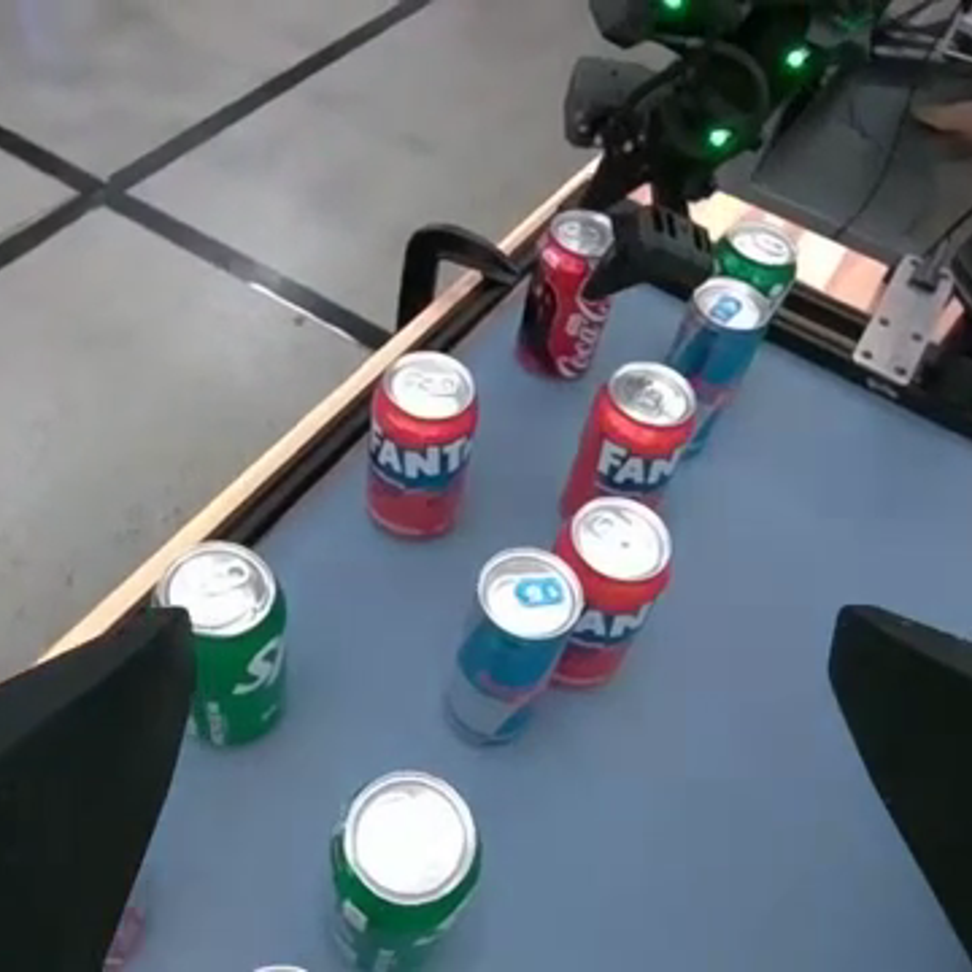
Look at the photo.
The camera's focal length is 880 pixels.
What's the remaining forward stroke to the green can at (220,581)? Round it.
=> about 30 centimeters
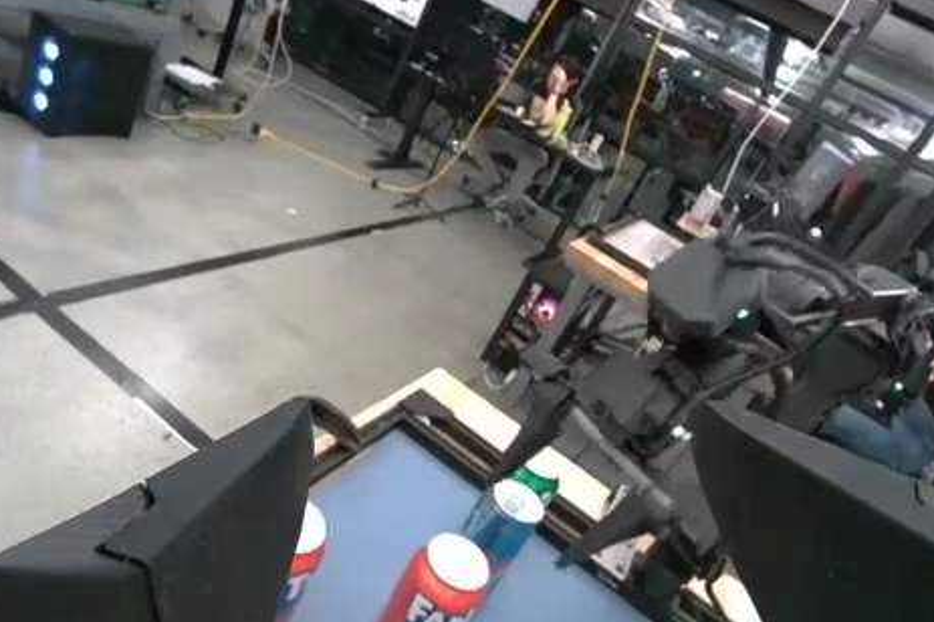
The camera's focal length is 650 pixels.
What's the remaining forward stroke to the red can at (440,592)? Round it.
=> about 30 centimeters
